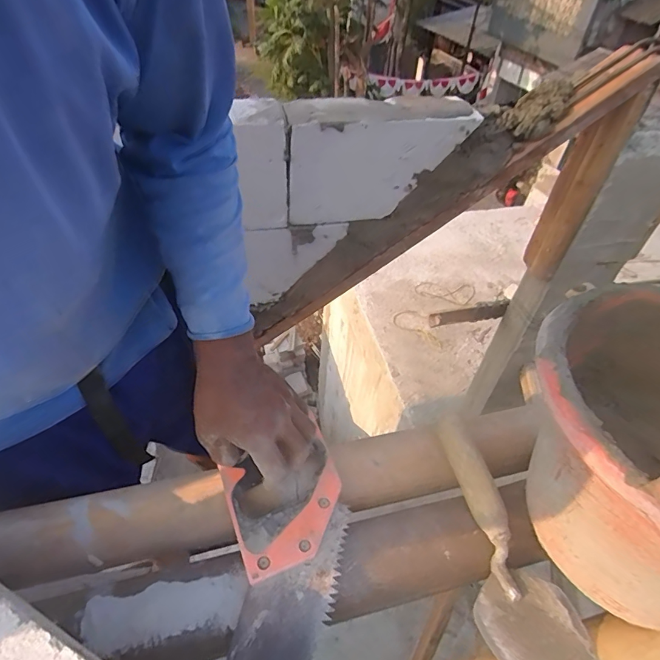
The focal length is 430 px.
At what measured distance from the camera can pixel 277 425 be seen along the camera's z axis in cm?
38.0

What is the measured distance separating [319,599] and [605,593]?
0.789ft

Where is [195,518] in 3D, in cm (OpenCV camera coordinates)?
(-13.3, 18.6, 42.7)

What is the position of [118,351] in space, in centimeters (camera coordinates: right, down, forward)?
(-21.4, 2.1, 43.7)

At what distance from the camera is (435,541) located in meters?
0.416

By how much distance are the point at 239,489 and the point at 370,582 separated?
15.0 centimetres

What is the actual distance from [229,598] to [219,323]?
243mm

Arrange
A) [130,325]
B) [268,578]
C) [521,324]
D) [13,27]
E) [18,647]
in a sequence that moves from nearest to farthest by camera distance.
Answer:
[13,27] → [18,647] → [268,578] → [130,325] → [521,324]

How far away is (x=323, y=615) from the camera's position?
0.366 m

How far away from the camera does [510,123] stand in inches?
33.13

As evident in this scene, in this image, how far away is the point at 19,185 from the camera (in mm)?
179

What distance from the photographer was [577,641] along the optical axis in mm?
372

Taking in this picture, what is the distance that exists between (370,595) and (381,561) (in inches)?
1.19

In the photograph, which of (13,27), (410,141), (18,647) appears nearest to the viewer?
(13,27)

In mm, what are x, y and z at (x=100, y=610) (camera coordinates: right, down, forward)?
(-197, 240, 371)

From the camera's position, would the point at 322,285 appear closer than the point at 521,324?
Yes

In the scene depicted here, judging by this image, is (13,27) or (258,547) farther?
(258,547)

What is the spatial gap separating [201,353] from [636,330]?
16.31 inches

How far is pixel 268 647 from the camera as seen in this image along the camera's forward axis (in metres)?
0.351

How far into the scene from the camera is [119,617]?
36.9 cm

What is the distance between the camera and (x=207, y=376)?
359 mm

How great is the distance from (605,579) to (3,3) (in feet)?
1.643

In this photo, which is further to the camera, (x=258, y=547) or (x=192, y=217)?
(x=258, y=547)
